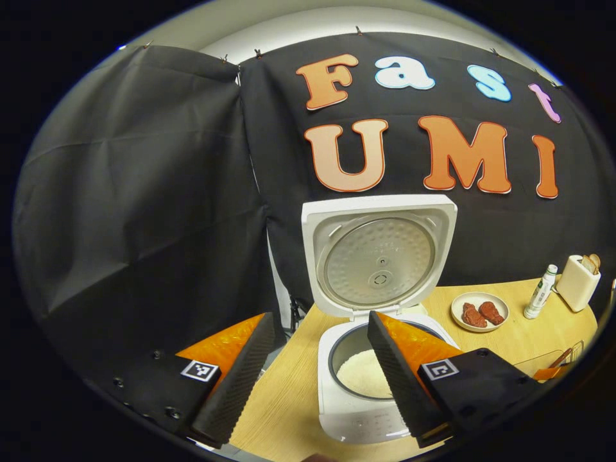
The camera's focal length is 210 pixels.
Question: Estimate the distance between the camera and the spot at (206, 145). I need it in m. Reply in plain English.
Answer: I'd estimate 0.676 m.

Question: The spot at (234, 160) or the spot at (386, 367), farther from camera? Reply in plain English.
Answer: That would be the spot at (234, 160).

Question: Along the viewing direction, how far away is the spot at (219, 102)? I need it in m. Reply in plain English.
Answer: Estimated at 0.717 m.

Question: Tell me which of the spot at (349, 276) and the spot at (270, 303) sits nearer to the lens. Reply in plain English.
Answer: The spot at (349, 276) is the nearer one.

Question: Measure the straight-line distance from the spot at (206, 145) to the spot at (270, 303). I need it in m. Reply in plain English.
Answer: About 0.946 m, straight-line.

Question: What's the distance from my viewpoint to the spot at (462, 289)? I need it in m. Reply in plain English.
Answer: Roughly 0.576 m.

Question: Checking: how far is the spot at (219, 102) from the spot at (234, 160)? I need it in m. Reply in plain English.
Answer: Approximately 0.354 m.

